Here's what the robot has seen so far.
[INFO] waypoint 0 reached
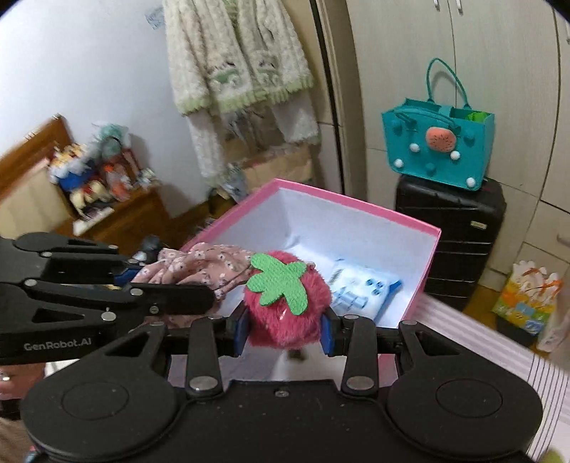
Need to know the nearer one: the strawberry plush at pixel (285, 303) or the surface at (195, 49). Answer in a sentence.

Between the strawberry plush at pixel (285, 303) and the surface at (195, 49), the lens is nearest to the strawberry plush at pixel (285, 303).

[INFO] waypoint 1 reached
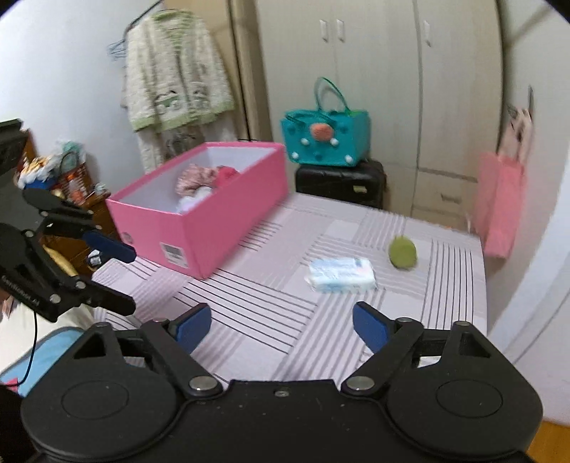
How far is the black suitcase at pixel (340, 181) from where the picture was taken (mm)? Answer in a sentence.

The estimated depth of the black suitcase at pixel (340, 181) from the camera is 970 mm.

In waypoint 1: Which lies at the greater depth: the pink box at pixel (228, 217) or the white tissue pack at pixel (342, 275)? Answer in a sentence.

Depth comparison of the pink box at pixel (228, 217) and the white tissue pack at pixel (342, 275): the farther is the pink box.

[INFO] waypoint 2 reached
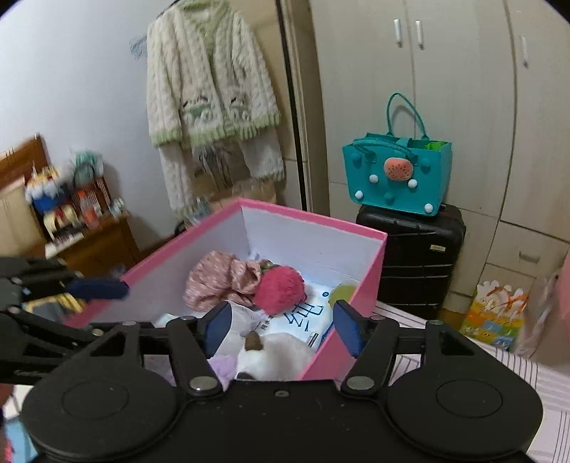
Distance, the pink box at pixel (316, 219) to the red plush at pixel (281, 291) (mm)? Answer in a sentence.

Going straight from the pink box at pixel (316, 219) to the red plush at pixel (281, 291) covers 88 mm.

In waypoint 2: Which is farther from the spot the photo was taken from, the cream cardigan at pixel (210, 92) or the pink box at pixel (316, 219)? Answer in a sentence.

Of the cream cardigan at pixel (210, 92) and the pink box at pixel (316, 219), the more remote from the camera is the cream cardigan.

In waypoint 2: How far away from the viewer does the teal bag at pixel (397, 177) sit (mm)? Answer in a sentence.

The z-distance from the camera to the teal bag at pixel (397, 177) is 660 mm.

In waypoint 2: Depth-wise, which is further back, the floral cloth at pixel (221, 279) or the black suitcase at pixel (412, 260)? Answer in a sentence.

Of the floral cloth at pixel (221, 279) and the black suitcase at pixel (412, 260), the more distant from the viewpoint is the black suitcase.

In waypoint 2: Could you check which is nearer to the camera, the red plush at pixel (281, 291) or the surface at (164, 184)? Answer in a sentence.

Between the red plush at pixel (281, 291) and the surface at (164, 184), the one that comes first in depth is the red plush at pixel (281, 291).

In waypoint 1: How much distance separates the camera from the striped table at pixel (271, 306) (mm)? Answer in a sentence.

Looking through the camera, the striped table at pixel (271, 306) is about 313 mm away.

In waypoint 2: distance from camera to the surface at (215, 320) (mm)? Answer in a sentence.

Along the camera's viewing axis, the surface at (215, 320) is 114 mm out.

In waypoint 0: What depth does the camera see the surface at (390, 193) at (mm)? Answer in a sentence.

The camera is separated from the surface at (390, 193) by 1004 mm.

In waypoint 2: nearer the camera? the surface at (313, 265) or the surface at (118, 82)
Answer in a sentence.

Of the surface at (313, 265) and the surface at (118, 82), the lower depth value goes to the surface at (313, 265).

